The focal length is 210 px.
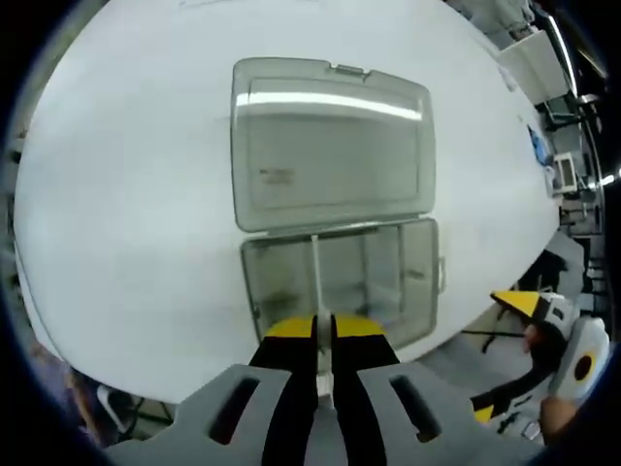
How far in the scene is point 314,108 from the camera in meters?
0.129

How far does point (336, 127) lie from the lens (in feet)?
0.453

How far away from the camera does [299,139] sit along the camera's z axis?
0.133 meters

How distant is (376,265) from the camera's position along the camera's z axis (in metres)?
0.201

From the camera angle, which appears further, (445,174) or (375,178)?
(445,174)

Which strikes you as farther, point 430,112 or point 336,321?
point 430,112

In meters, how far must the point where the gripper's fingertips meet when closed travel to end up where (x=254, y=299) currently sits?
0.070

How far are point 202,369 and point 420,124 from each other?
324 millimetres

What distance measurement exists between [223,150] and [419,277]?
0.739ft

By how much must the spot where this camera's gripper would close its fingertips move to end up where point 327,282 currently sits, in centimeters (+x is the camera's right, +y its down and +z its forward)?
(1.1, 0.1, 6.3)

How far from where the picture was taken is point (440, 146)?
0.233m

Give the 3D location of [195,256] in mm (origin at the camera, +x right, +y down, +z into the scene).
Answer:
(-107, 26, 155)

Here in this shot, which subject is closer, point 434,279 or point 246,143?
point 246,143

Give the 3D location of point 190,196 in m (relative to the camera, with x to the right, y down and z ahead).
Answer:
(-0.112, -0.026, 0.154)

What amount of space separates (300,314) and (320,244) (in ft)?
0.224

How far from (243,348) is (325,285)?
0.339 ft

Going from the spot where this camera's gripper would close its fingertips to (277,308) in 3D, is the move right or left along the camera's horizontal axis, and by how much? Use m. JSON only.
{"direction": "left", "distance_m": 0.035}

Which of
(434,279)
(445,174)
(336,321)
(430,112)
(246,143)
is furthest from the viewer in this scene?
(445,174)

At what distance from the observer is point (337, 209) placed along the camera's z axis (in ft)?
0.487

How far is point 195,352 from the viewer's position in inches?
5.93

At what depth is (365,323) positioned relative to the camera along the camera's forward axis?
89 mm

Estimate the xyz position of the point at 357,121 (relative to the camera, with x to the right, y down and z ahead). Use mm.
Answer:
(29, -80, 141)

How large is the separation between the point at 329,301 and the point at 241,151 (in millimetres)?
149

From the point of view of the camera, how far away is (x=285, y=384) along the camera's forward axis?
0.050 meters

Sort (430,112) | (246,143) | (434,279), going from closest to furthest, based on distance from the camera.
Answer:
(246,143)
(430,112)
(434,279)

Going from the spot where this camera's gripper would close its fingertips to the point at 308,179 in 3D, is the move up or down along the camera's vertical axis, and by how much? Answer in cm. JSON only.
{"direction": "up", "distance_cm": 8.3}

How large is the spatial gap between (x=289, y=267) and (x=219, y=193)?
8.9cm
